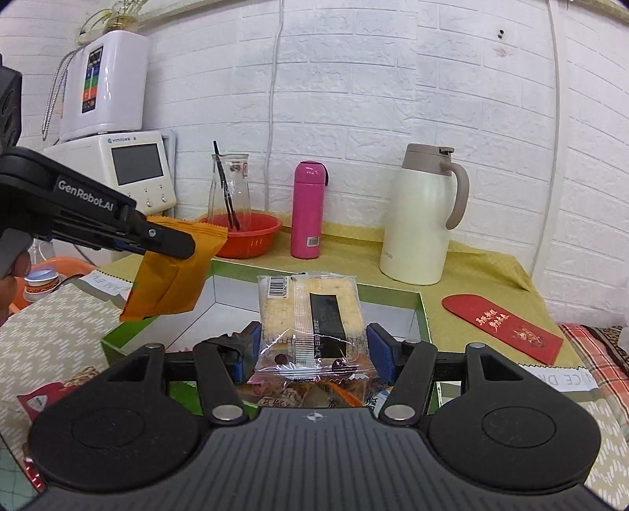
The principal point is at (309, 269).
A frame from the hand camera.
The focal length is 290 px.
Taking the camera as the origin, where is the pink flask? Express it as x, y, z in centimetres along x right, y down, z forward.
(-0.9, -16.0, 56.7)
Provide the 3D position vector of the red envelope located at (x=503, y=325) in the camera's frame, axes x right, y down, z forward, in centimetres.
(30.1, 11.3, 39.2)
